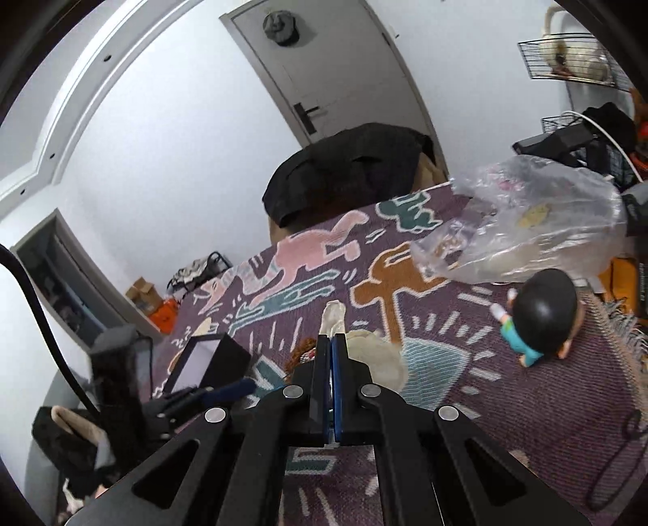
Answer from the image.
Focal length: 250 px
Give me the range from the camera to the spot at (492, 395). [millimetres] Close to 160 mm.
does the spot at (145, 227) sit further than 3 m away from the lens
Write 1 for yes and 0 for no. 0
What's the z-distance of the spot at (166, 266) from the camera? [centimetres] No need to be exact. About 203 cm from the camera.
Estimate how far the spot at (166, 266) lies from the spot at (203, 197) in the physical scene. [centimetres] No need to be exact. Just about 87 cm.
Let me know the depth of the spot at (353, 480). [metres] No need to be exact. I'd estimate 0.16 m.
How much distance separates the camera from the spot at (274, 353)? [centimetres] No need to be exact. Looks like 34 cm.
